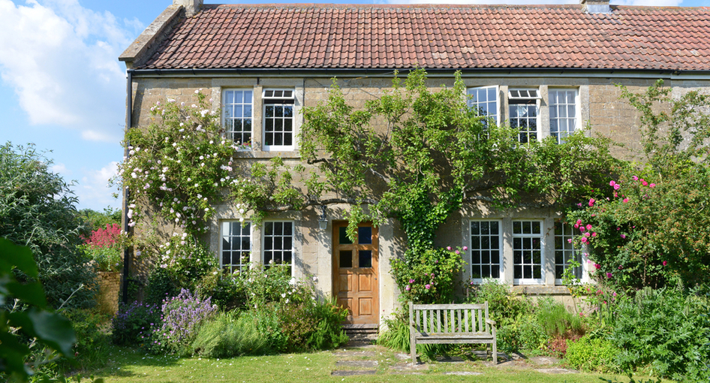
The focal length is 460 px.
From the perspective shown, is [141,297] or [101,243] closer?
[141,297]

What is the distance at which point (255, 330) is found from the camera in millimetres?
8664

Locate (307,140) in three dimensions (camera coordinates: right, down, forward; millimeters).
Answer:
(-1043, -1126, 10062)

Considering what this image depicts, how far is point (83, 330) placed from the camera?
7.56m

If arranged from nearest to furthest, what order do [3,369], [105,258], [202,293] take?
[3,369]
[202,293]
[105,258]

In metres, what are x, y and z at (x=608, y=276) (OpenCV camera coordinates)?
(5.30, 1.78, 9.62)

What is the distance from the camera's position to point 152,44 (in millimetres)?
11156

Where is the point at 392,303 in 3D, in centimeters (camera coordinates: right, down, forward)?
(82, 243, 995)

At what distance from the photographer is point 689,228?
25.3 feet

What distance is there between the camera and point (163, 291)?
9.64 m

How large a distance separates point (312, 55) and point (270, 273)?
5193mm

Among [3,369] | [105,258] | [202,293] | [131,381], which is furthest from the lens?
[105,258]

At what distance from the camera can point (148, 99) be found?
10.7 meters

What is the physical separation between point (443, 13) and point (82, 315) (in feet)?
37.1

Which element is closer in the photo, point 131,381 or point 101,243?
point 131,381

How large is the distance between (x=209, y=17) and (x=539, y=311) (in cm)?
1105

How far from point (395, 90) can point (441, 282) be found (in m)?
4.19

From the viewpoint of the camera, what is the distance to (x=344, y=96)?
10594 millimetres

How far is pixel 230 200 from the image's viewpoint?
10.3 meters

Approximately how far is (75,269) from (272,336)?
142 inches

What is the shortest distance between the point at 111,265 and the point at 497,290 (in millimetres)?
8962

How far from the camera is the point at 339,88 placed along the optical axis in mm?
10195

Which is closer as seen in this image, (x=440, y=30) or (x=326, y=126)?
(x=326, y=126)
